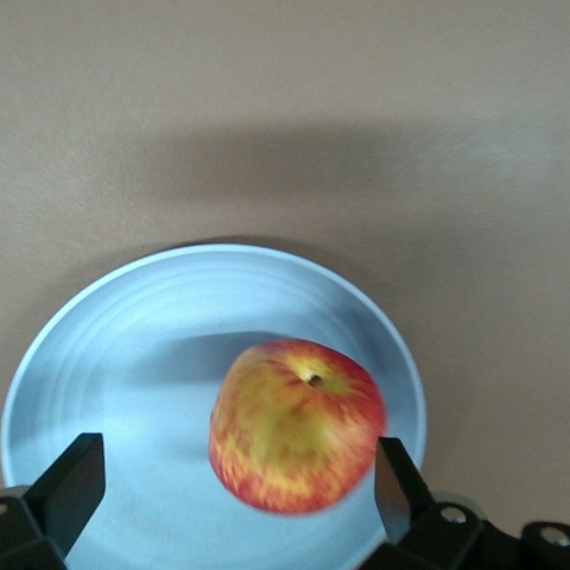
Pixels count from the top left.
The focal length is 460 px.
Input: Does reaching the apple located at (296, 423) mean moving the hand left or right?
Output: Right, that's it.
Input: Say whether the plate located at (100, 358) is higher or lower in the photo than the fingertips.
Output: The plate located at (100, 358) is higher in the photo.
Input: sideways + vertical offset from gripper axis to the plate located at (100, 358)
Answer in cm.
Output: The gripper should go 6.8 cm left and 2.7 cm up.
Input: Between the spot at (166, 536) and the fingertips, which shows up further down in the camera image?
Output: The spot at (166, 536) is further down in the camera image.
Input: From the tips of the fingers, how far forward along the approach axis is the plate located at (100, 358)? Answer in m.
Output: 0.050 m more.
